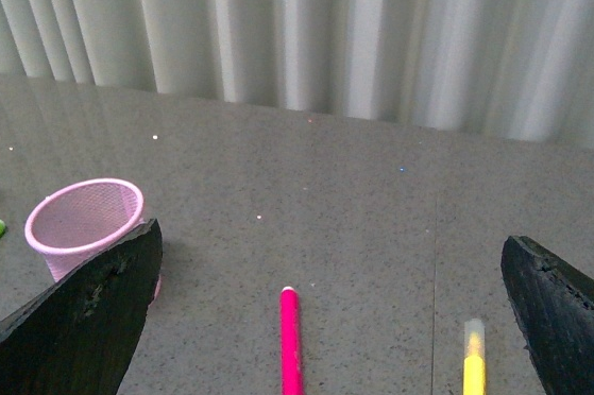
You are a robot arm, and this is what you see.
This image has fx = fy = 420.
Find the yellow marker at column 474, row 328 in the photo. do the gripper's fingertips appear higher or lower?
higher
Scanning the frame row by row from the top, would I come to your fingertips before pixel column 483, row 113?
no
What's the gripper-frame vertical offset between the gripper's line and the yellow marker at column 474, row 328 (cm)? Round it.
24 cm down
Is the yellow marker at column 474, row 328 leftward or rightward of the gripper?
right
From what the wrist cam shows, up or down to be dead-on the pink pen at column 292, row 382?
down
